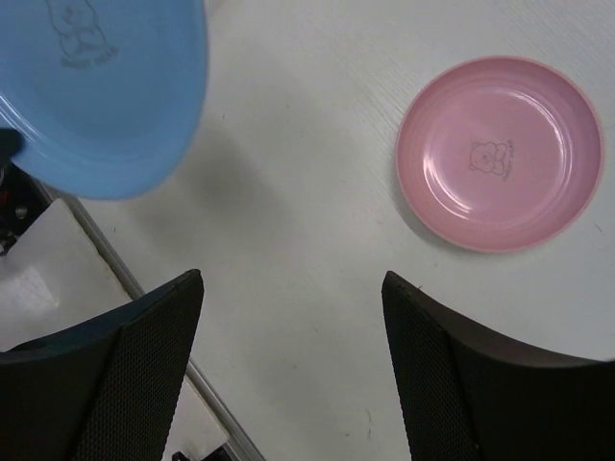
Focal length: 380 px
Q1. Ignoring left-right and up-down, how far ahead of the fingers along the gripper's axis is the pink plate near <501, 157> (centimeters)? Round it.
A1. About 24 cm

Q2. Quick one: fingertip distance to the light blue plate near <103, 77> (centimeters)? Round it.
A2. About 19 cm

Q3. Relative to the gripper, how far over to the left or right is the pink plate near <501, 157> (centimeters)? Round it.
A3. 21 cm right

